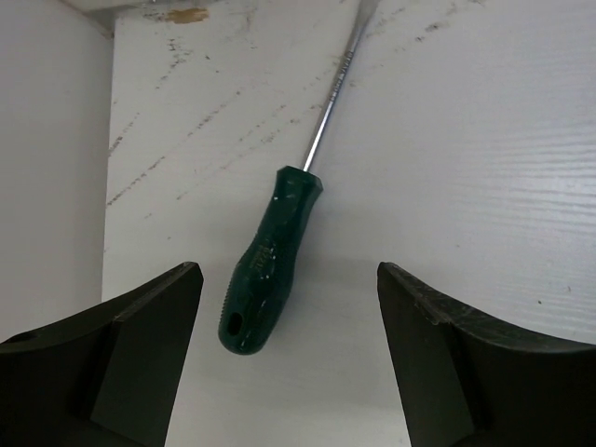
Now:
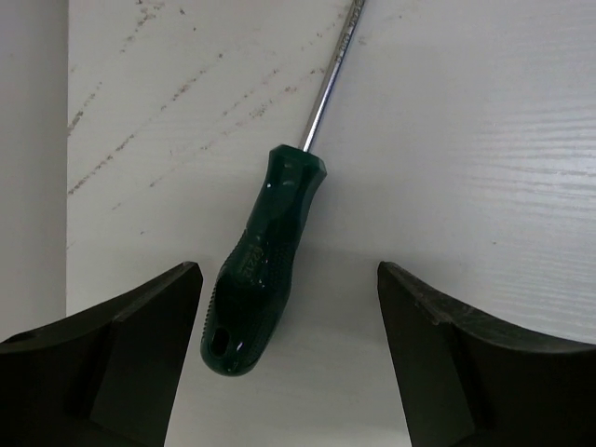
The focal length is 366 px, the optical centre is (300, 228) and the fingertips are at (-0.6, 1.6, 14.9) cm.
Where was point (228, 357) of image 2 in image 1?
[241, 336]
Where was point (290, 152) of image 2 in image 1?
[292, 171]
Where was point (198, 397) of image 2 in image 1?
[211, 379]
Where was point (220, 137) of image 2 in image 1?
[236, 159]
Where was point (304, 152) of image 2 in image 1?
[305, 172]
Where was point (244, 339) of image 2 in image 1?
[254, 322]
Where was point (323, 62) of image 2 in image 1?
[321, 100]
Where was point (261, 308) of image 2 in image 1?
[268, 297]
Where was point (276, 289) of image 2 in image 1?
[281, 281]
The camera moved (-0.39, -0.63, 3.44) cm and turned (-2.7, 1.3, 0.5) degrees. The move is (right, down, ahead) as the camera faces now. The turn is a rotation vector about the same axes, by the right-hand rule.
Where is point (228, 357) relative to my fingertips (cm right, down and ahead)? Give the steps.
In image 1: (241, 336)
Lens distortion: small
With the camera's turn undone = (241, 336) rotated by (2.7, -1.3, -0.5) degrees = (234, 318)
Parallax in y = 318 - 357 = -39 px
Pixels from centre = 318 - 228 = 90 px
Depth = (focal length * move down - pixels from centre * move ahead) / parallax = (366 * (-0.63) - 90 * 3.44) / (-39) = (-230.58 - 309.6) / (-39) = -540.18 / (-39) = 13.9 cm
Right of the camera = (x - centre x) * depth / focal length = (228 - 300) * 13.9 / 366 = -2.7 cm
Down from the camera = (y - centre y) * depth / focal length = (357 - 228) * 13.9 / 366 = 4.9 cm
Offset = (right, down, depth) - fingertips = (-2.7, 4.9, 13.9) - (-0.6, 1.6, 14.9) = (-2.1, 3.3, -1.0) cm
Between the fingers? maybe
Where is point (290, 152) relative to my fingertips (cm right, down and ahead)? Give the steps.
In image 1: (292, 171)
Lens distortion: small
With the camera's turn undone = (292, 171) rotated by (2.7, -1.3, -0.5) degrees = (283, 153)
Parallax in x = 283 - 290 = -7 px, too small to triangulate
Depth: about 14.1 cm
Right of the camera = (x - centre x) * depth / focal length = (290 - 300) * 14.1 / 366 = -0.4 cm
Down from the camera = (y - centre y) * depth / focal length = (152 - 228) * 14.1 / 366 = -2.9 cm
Offset = (right, down, depth) - fingertips = (-0.4, -2.9, 14.1) - (-0.6, 1.6, 14.9) = (0.2, -4.5, -0.8) cm
Between the fingers? no
